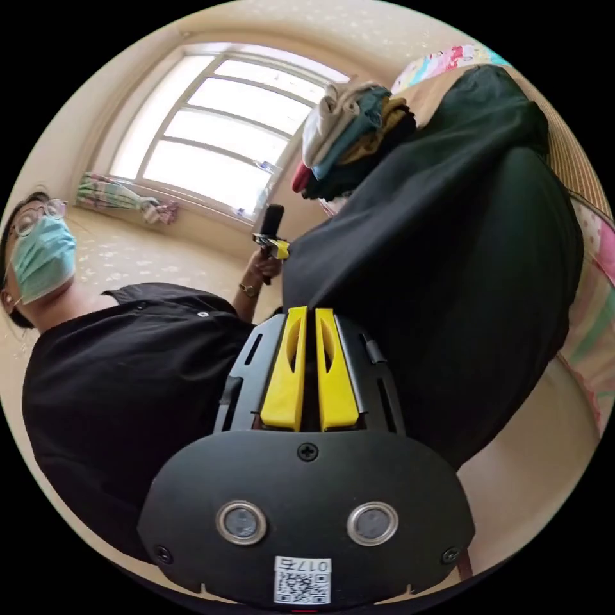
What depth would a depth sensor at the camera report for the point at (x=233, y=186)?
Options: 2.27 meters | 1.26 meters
1.26 meters

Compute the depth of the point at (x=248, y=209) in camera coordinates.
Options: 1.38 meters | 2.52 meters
1.38 meters

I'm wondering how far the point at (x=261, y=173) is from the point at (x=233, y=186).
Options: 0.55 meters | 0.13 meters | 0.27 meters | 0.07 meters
0.27 meters

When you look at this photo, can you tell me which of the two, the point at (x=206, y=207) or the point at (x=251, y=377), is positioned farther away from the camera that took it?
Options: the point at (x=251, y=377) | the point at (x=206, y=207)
the point at (x=206, y=207)

